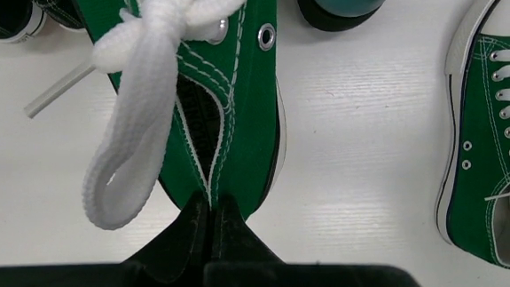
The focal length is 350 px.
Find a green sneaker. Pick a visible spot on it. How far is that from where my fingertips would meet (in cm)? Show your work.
Where the fingertips would meet: pixel (215, 199), depth ≈ 14.9 cm
Green sneaker: pixel (473, 204), depth ≈ 31.7 cm
Ahead = object depth − fingertip depth = 31.7 − 14.9 = 16.8 cm
Right of the fingertips ≈ 23.1 cm
Down from the fingertips ≈ 2.4 cm
Distance = √(ahead² + right² + down²) = √(16.8² + 23.1² + 2.4²) = 28.7 cm
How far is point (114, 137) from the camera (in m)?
0.089
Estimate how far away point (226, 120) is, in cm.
12.3
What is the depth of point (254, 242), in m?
0.090
